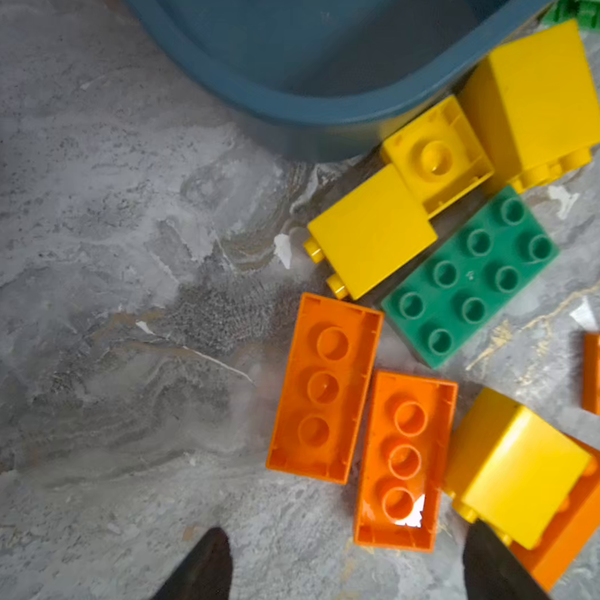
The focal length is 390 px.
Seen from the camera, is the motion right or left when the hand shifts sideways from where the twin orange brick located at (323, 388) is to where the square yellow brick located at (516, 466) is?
Right.
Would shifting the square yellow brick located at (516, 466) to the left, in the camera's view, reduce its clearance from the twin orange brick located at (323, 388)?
Yes.
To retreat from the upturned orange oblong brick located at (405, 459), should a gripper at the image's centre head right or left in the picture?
Left.
